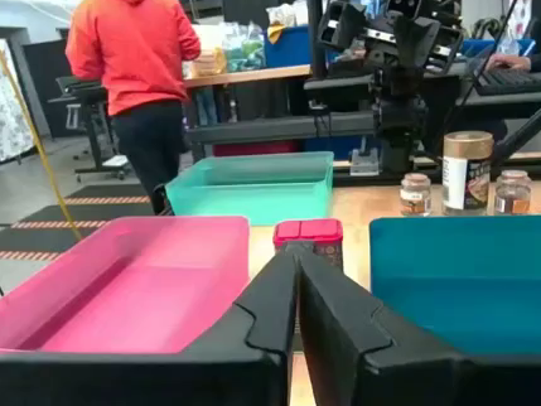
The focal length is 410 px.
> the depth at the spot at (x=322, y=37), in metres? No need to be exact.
Somewhere near 0.6 metres.
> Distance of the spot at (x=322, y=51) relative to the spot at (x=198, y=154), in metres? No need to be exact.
Roughly 1.5 metres in a straight line.
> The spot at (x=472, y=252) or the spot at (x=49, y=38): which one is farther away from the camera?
The spot at (x=49, y=38) is the more distant one.
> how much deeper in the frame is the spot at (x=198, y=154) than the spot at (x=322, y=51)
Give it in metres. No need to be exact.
That's about 1.3 metres.
